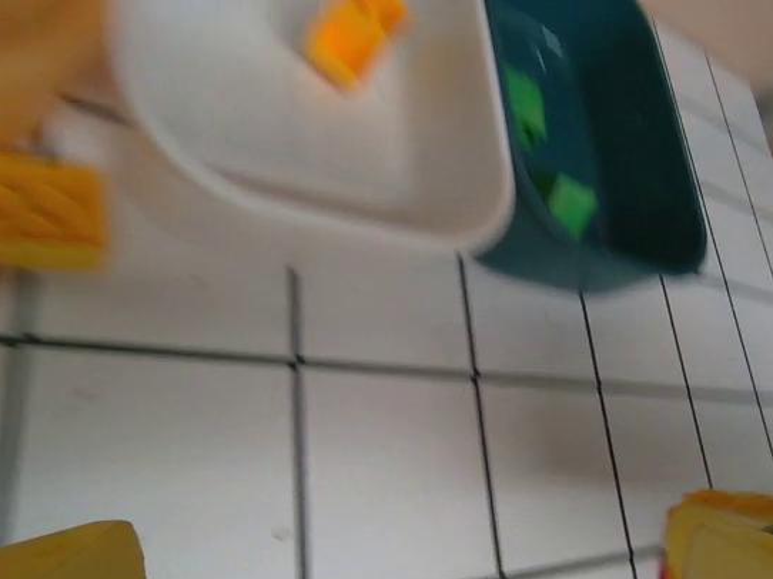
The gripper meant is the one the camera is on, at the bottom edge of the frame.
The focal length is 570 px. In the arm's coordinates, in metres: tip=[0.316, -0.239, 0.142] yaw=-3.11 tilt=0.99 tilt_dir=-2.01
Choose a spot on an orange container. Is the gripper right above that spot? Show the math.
Orange container: pixel (19, 50)
Spot straight below the gripper: (193, 560)
Error right in the picture ≈ -0.082 m
Error up in the picture ≈ 0.128 m
Picture right, in the arm's axes = (cos(yaw), sin(yaw)) = (cos(-3.11), sin(-3.11)) = (-1.000, -0.032)
Picture up, in the arm's axes = (-sin(yaw), cos(yaw)) = (0.032, -1.000)
Move = error right * picture right + error up * picture up = -0.082 * (-1.000, -0.032) + 0.128 * (0.032, -1.000) = (0.086, -0.125) m
Target = tip + move = (0.316, -0.239) + (0.086, -0.125) = (0.402, -0.364) m
Distance to move = sqrt(0.086^2 + (-0.125)^2) = 0.152 m
Lined up (within 0.02 m)? 0.152 >= 0.02, so no
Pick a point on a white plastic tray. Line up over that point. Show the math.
White plastic tray: pixel (400, 160)
Spot straight below the gripper: (193, 560)
Error right in the picture ≈ 0.078 m
Error up in the picture ≈ 0.204 m
Picture right, in the arm's axes = (cos(yaw), sin(yaw)) = (cos(-3.11), sin(-3.11)) = (-1.000, -0.032)
Picture up, in the arm's axes = (-sin(yaw), cos(yaw)) = (0.032, -1.000)
Move = error right * picture right + error up * picture up = 0.078 * (-1.000, -0.032) + 0.204 * (0.032, -1.000) = (-0.071, -0.206) m
Target = tip + move = (0.316, -0.239) + (-0.071, -0.206) = (0.245, -0.445) m
Distance to move = sqrt((-0.071)^2 + (-0.206)^2) = 0.218 m
Lined up to begin with (within 0.02 m)? 0.218 >= 0.02, so no
